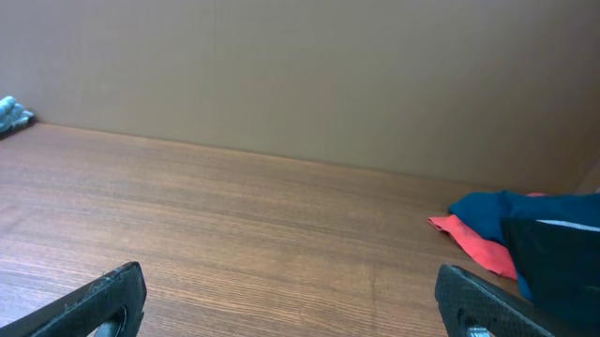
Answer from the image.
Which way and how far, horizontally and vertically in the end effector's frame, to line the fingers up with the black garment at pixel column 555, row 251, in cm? right 29.6 cm / down 16.1 cm
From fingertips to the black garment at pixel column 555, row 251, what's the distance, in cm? 39.5 cm
